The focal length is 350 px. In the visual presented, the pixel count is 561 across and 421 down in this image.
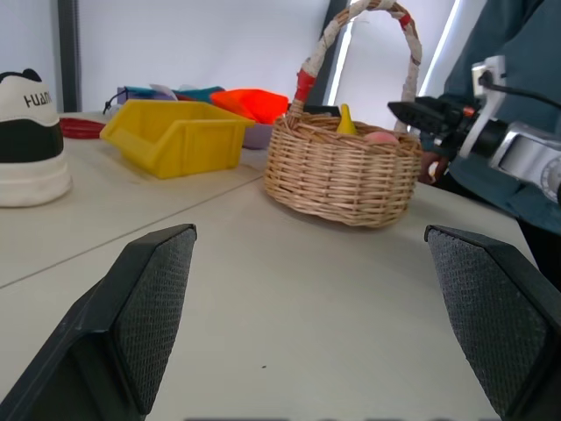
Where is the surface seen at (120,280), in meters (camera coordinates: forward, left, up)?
(0.067, 0.031, -0.013)

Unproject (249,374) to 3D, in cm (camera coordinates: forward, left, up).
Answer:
(20.0, 1.8, -9.4)

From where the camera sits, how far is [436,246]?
9.9 centimetres

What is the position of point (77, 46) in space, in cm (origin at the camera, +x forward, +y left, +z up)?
(81.9, 48.6, 39.7)

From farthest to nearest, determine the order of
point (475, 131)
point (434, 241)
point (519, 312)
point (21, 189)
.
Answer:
point (475, 131) > point (21, 189) > point (434, 241) > point (519, 312)

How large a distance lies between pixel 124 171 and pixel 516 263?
45.5 centimetres

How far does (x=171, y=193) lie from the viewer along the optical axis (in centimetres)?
41.4

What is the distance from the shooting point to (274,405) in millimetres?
185

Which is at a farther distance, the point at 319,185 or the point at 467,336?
the point at 319,185

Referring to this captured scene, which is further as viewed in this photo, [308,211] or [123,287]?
[308,211]

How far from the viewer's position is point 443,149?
0.431m

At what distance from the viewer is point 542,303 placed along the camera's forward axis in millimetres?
61

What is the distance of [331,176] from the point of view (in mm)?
386

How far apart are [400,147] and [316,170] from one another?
9.7 cm

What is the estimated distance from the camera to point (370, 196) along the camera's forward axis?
0.389 meters

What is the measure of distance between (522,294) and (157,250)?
0.241ft

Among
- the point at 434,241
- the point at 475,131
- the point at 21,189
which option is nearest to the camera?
the point at 434,241

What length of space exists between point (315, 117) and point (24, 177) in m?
0.364

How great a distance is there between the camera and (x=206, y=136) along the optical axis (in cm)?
47.1

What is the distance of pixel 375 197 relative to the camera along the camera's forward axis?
0.393 metres

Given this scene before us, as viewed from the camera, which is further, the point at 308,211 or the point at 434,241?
the point at 308,211

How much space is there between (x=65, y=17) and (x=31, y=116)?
0.665 m

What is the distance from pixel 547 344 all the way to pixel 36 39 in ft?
3.266
